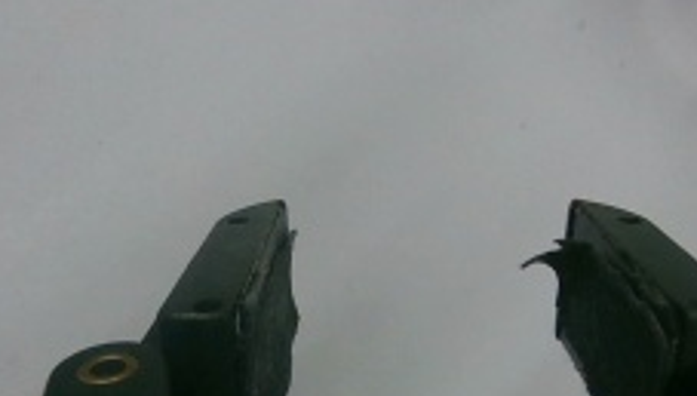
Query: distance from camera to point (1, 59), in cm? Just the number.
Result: 24.3
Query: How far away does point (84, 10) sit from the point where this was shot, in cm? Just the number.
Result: 25.5
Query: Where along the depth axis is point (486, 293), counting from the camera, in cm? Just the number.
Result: 21.5
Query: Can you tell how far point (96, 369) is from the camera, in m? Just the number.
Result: 0.076
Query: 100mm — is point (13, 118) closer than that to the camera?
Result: no
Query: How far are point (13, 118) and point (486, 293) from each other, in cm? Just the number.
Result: 16.9
